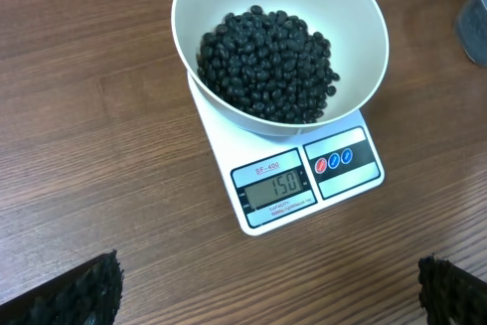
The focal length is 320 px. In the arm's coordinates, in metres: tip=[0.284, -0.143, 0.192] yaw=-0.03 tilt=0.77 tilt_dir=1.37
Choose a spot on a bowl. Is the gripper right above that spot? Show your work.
Bowl: pixel (362, 75)
Going straight down, the gripper lands at: (237, 263)
Error right in the image ~ 0.094 m
Error up in the image ~ 0.157 m
Image right, in the arm's axes = (cos(yaw), sin(yaw)) = (cos(-0.03), sin(-0.03)) = (1.000, -0.030)
Image up, in the arm's axes = (-sin(yaw), cos(yaw)) = (0.030, 1.000)
Move = error right * image right + error up * image up = 0.094 * (1.000, -0.030) + 0.157 * (0.030, 1.000) = (0.099, 0.154) m
Goal = tip + move = (0.284, -0.143) + (0.099, 0.154) = (0.383, 0.011) m
Length of the move = sqrt(0.099**2 + 0.154**2) = 0.183 m
Lined up (within 0.02 m)? 0.183 >= 0.02, so no
